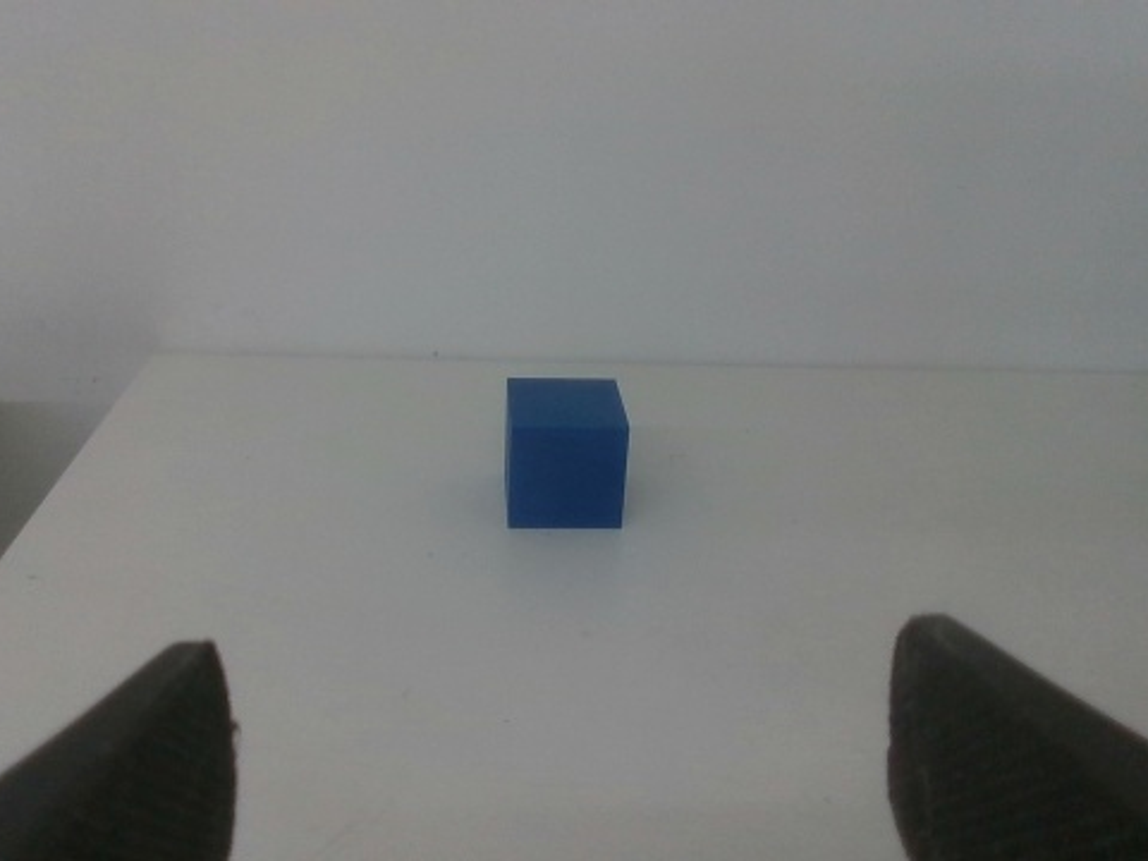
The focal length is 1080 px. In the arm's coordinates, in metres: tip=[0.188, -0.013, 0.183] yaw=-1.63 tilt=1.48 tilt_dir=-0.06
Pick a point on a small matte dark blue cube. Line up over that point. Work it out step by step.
Small matte dark blue cube: at (565, 419)
Where the gripper would land: below the image
Error right in the image: about 0.015 m
Error up in the image: about 0.333 m
Image right, in the arm's axes = (cos(yaw), sin(yaw)) = (cos(-1.63), sin(-1.63)) = (-0.059, -0.998)
Image up, in the arm's axes = (-sin(yaw), cos(yaw)) = (0.998, -0.059)
Move = error right * image right + error up * image up = 0.015 * (-0.059, -0.998) + 0.333 * (0.998, -0.059) = (0.331, -0.035) m
Target = tip + move = (0.188, -0.013) + (0.331, -0.035) = (0.519, -0.048) m
Length of the move = sqrt(0.331^2 + (-0.035)^2) = 0.333 m
Lined up already (within 0.02 m)? 0.333 >= 0.02, so no
